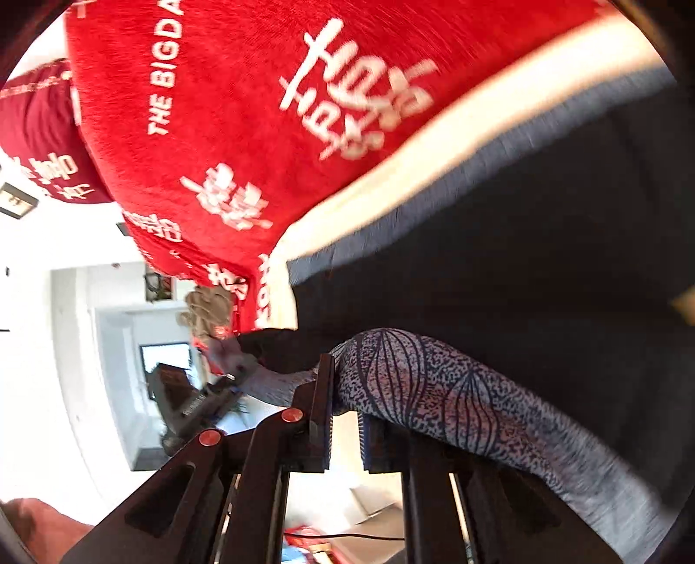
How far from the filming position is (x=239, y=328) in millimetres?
1076

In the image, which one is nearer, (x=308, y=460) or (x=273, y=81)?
(x=308, y=460)

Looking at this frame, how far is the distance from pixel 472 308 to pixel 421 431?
6.05 inches

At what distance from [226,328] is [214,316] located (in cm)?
10.5

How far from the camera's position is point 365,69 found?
0.614ft

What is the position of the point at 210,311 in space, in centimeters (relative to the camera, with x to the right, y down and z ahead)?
(-71.0, 8.9, 132.5)

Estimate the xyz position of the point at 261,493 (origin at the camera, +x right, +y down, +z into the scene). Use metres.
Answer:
(-0.018, 0.045, 0.046)

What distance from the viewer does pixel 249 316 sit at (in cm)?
91.8

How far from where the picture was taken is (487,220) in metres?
0.183

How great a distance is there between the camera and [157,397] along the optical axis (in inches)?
9.75

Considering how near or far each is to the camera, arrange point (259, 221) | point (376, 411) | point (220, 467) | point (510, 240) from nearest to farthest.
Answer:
point (220, 467), point (376, 411), point (510, 240), point (259, 221)

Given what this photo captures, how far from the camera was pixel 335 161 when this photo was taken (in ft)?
1.116

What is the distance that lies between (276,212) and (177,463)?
49.7 centimetres

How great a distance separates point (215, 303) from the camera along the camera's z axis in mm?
1307

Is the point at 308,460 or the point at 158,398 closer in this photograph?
the point at 308,460

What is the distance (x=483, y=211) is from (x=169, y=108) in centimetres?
43.1

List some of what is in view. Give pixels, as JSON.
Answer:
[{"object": "red blanket", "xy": [239, 108]}, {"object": "doorway", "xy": [117, 347]}, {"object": "black pants", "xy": [543, 260]}, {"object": "waistband", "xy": [434, 390]}]

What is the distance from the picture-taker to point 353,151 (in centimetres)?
31.5
